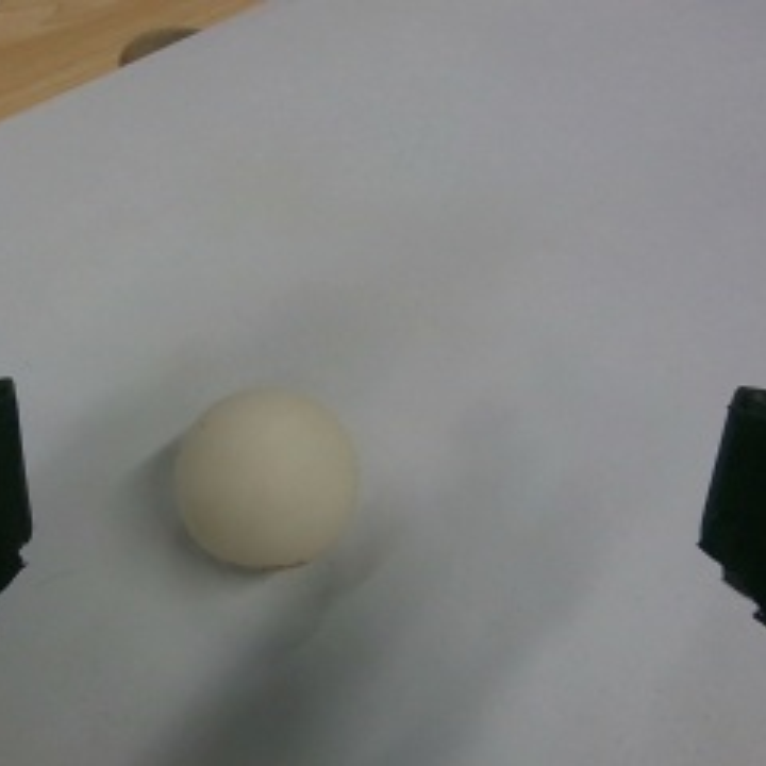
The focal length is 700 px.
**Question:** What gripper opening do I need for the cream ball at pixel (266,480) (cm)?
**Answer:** 4.0 centimeters

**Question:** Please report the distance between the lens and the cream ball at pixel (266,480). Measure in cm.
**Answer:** 13.8 centimeters

